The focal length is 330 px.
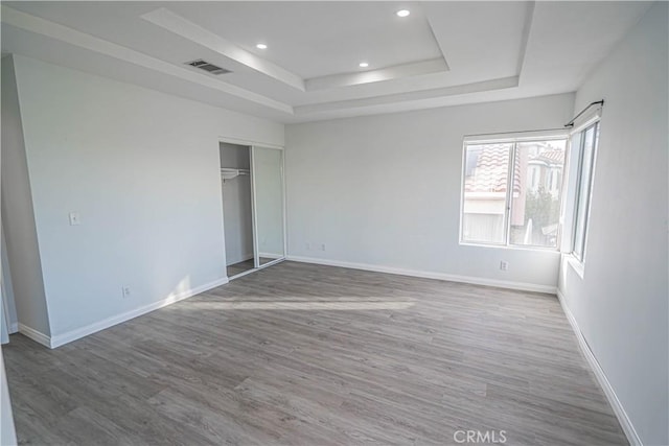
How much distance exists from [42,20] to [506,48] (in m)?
3.59

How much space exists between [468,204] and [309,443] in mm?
3872

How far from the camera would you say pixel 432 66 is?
11.8 feet

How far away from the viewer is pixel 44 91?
288 cm

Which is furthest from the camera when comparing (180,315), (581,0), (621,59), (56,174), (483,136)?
(483,136)

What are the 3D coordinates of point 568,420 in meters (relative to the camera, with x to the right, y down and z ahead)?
(1.49, 1.26, 2.14)

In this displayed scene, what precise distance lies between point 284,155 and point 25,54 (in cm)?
371

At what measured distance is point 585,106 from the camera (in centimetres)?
342

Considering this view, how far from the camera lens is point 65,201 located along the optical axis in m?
3.08

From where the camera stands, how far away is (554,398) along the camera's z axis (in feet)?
7.68

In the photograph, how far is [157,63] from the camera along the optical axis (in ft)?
10.1

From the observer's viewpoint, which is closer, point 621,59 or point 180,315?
point 621,59

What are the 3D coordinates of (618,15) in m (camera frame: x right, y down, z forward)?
(1.84, -1.35, 2.17)

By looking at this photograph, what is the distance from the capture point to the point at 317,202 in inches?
232

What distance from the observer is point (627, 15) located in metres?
2.16

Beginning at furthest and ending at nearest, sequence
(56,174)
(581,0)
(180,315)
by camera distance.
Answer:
(180,315) > (56,174) > (581,0)

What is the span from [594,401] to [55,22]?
462 cm

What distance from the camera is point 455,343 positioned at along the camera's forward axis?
10.2ft

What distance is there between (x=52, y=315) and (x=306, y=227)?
12.3 ft

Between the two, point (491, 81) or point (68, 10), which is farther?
point (491, 81)

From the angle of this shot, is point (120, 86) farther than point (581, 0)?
Yes

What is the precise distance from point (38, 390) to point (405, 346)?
2.90m

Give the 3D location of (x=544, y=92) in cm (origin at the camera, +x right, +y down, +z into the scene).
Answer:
(249, -155, 398)
